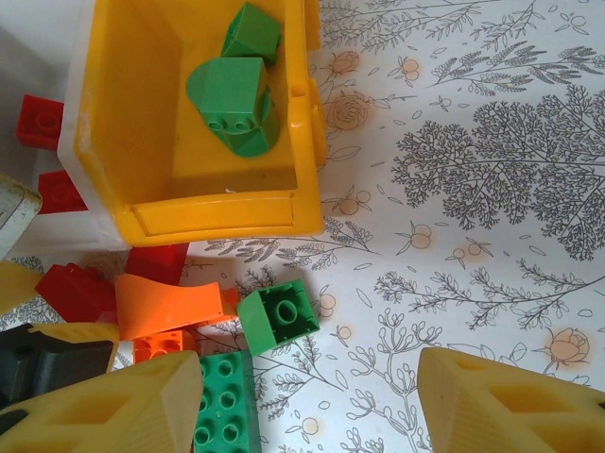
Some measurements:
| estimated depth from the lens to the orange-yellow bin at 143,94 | 23.1 cm |
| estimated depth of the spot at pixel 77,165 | 18.9 cm |
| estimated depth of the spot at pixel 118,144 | 20.5 cm |
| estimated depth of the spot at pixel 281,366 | 21.7 cm |
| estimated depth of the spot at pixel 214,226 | 20.7 cm |
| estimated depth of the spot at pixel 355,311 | 21.6 cm |
